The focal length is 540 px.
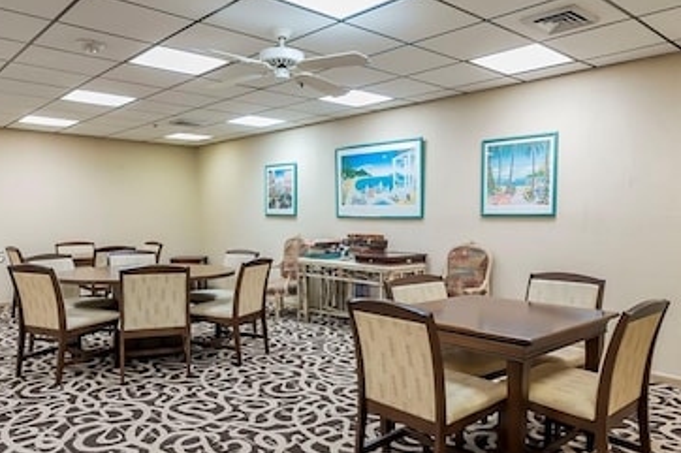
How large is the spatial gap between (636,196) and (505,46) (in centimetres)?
169

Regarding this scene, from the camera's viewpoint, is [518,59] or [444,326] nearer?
[444,326]

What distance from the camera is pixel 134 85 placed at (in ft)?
17.8

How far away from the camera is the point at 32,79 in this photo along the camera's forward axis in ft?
17.4

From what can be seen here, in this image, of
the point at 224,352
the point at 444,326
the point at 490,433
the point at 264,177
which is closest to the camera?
the point at 444,326

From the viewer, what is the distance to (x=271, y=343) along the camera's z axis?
5559mm

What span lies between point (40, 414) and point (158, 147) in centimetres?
657

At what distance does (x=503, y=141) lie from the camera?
533 cm

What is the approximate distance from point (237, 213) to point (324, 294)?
110 inches

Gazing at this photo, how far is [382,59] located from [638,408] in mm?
3175

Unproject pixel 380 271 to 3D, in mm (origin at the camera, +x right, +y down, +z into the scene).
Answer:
(458, 509, 5887)

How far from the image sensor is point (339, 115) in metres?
6.99

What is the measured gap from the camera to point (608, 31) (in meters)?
3.74

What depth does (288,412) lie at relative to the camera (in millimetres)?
3601

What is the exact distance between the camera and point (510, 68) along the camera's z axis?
4731 millimetres

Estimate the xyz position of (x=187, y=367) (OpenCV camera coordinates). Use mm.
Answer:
(-1295, 1209, 4569)

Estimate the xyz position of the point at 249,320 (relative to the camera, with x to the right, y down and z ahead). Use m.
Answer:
(-0.85, 0.89, 5.04)

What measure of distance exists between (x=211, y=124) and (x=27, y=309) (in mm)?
3789

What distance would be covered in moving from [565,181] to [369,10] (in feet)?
8.31

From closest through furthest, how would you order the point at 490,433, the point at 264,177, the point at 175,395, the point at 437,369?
the point at 437,369, the point at 490,433, the point at 175,395, the point at 264,177

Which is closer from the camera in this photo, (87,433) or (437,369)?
(437,369)

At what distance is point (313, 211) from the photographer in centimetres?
759

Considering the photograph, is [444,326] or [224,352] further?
[224,352]
